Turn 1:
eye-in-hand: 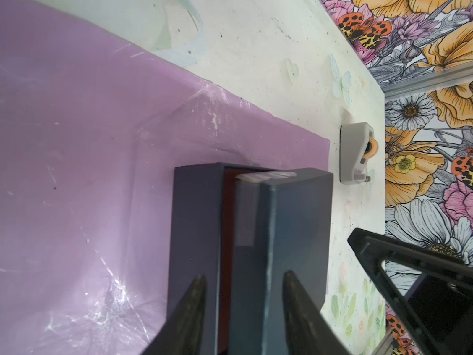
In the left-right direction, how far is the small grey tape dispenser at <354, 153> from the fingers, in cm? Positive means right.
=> 22.3
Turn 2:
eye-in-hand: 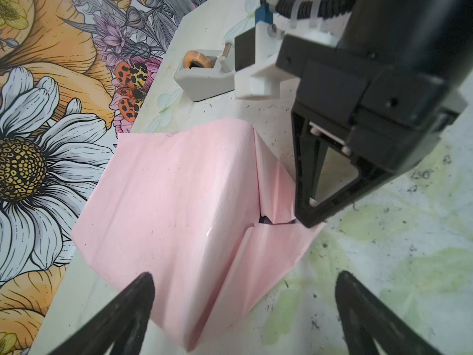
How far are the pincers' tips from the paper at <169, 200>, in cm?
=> 8.7
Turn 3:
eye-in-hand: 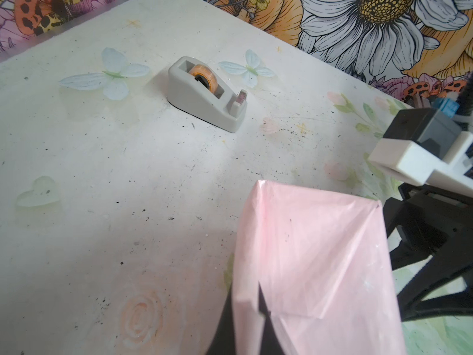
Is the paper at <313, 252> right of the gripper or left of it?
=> right
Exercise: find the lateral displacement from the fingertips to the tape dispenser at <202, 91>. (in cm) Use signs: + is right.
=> -5.6
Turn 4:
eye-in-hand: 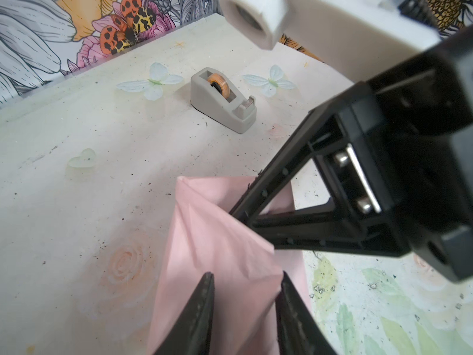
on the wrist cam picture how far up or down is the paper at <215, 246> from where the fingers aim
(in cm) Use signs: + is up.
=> 0.7
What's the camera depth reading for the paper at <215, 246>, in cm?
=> 10.6
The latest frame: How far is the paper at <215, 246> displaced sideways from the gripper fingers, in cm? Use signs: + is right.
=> -1.5
